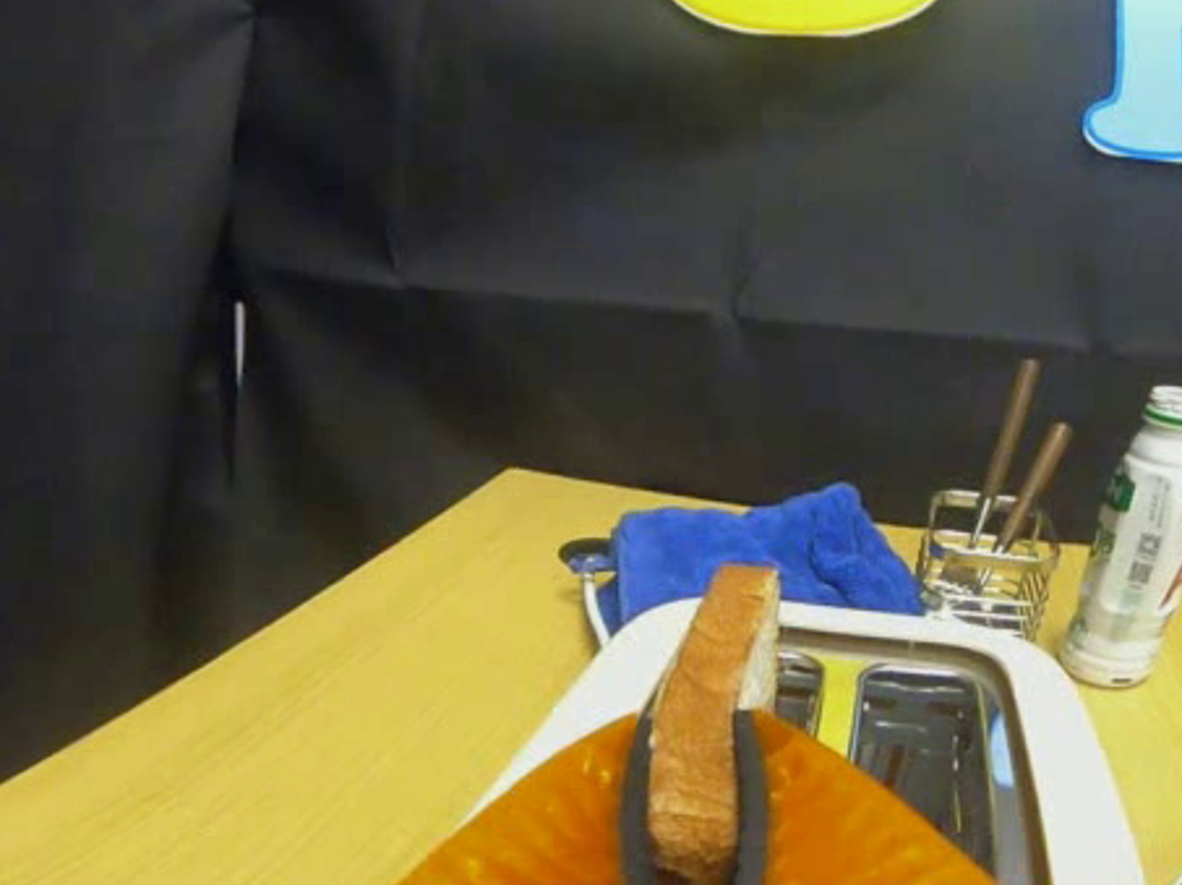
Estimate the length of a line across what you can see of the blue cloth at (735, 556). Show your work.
True size ≈ 16.3 cm
Edge pixels: (614, 564), (890, 547)
Size in pixels = √((890 - 614)² + (564 - 547)²) = 277 px
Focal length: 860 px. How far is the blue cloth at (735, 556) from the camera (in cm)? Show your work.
Depth = focal length · true size / size in pixels = 860 · 16.3 / 277 = 50.6 cm
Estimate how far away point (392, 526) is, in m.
0.849
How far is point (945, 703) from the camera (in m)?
0.196
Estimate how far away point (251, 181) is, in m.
0.829
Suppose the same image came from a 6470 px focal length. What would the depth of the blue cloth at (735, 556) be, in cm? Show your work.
Depth = focal length · true size / size in pixels = 6470 · 16.3 / 277 = 380.7 cm
